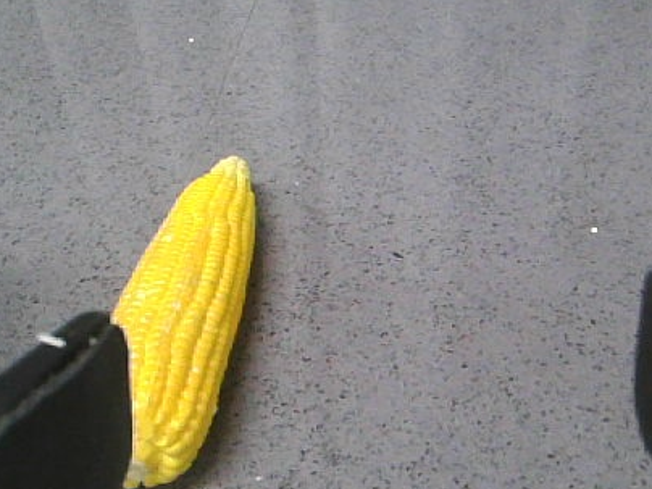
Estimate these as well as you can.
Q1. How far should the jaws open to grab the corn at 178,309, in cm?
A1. 4.8 cm

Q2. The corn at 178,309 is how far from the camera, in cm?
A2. 31.7 cm

